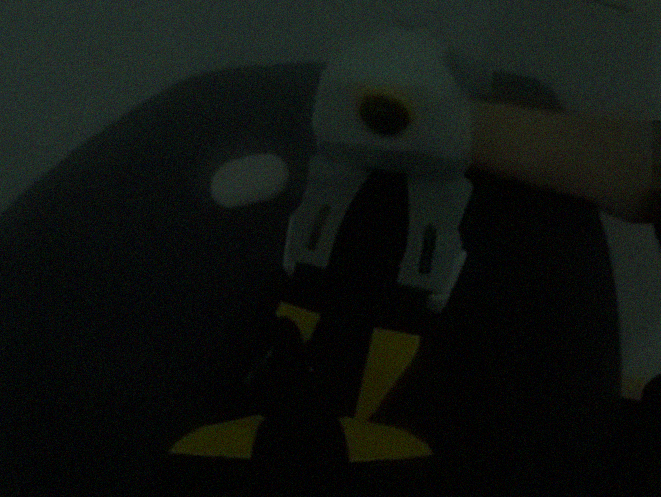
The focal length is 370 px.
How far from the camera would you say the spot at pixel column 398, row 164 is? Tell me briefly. About 18.3 cm from the camera.
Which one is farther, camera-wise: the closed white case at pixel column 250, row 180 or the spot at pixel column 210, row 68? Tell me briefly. The spot at pixel column 210, row 68 lies farther out.
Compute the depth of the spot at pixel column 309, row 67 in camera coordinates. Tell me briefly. 56.8 cm.
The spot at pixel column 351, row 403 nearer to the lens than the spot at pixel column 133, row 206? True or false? true
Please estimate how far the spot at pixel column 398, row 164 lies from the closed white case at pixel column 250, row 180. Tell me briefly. ~13.5 cm
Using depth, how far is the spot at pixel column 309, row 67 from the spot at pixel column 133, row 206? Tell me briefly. ~39.7 cm
